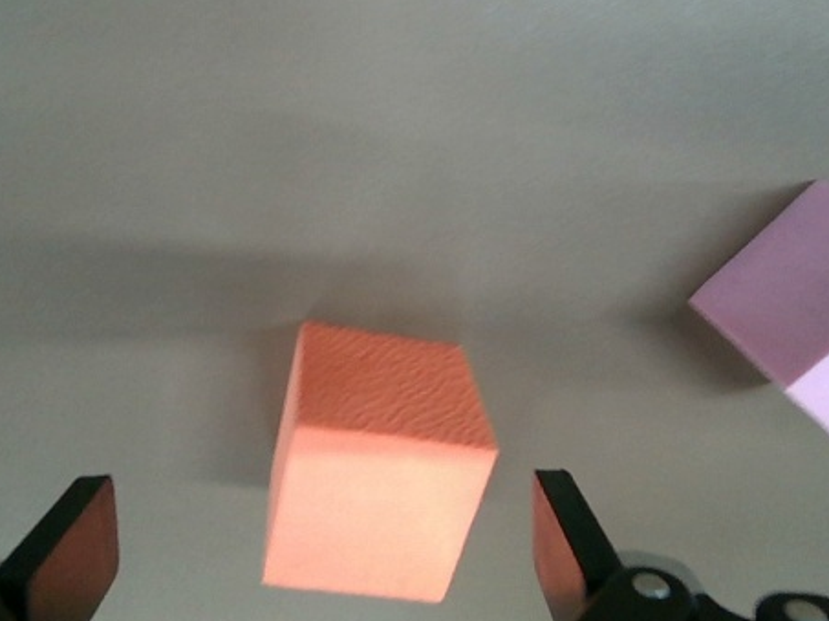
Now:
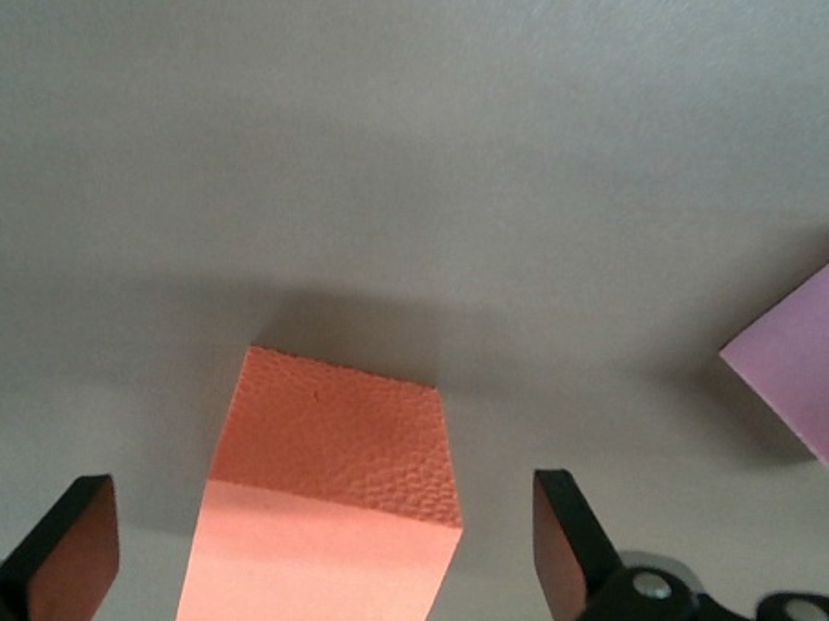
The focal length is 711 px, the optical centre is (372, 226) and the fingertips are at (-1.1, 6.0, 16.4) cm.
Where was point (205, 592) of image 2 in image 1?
[295, 518]
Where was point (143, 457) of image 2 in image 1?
[216, 420]
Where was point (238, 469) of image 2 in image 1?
[317, 418]
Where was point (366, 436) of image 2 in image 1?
[411, 387]
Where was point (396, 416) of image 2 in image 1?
[431, 370]
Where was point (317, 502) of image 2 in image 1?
[381, 439]
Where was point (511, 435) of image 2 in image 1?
[524, 378]
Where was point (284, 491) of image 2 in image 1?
[355, 432]
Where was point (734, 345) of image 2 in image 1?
[699, 293]
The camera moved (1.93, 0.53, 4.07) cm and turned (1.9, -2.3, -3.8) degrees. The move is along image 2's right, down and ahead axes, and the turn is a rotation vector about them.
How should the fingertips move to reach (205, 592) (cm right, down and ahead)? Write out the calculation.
In image 1: (295, 518)
Lens distortion: small
With the camera's turn undone = (295, 518) rotated by (-1.9, 2.3, 3.8) degrees = (303, 540)
Shift in x = 303 − 205 = 98 px
Pixels from centre = 303 − 372 = -69 px
Depth = (focal length × move right − pixels from centre × move ahead) / shift = (711 × 1.93 − (-69) × 4.07) / 98 = (1372.23 − (-280.83)) / 98 = 1653.06 / 98 = 16.9 cm
Right of the camera = (x − centre x) × depth / focal length = (205 − 372) × 16.9 / 711 = -4.0 cm
Down from the camera = (y − centre y) × depth / focal length = (592 − 226) × 16.9 / 711 = 8.7 cm
From the fingertips = (right, down, depth) − fingertips = (-4.0, 8.7, 16.9) − (-1.1, 6.0, 16.4) = (-2.9, 2.7, 0.5) cm
If I closed now, would that point be between the fingertips? no
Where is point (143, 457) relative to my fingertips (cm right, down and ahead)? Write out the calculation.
In image 1: (216, 420)
Lens distortion: small
With the camera's turn undone = (216, 420) rotated by (-1.9, 2.3, 3.8) degrees = (231, 434)
Shift in x = 231 − 143 = 88 px
Pixels from centre = 231 − 372 = -141 px
Depth = (focal length × move right − pixels from centre × move ahead) / shift = (711 × 1.93 − (-141) × 4.07) / 88 = (1372.23 − (-573.87)) / 88 = 1946.1 / 88 = 22.1 cm
Right of the camera = (x − centre x) × depth / focal length = (143 − 372) × 22.1 / 711 = -7.1 cm
Down from the camera = (y − centre y) × depth / focal length = (457 − 226) × 22.1 / 711 = 7.2 cm
From the fingertips = (right, down, depth) − fingertips = (-7.1, 7.2, 22.1) − (-1.1, 6.0, 16.4) = (-6.0, 1.2, 5.7) cm
If I closed now, would that point be between the fingertips? no
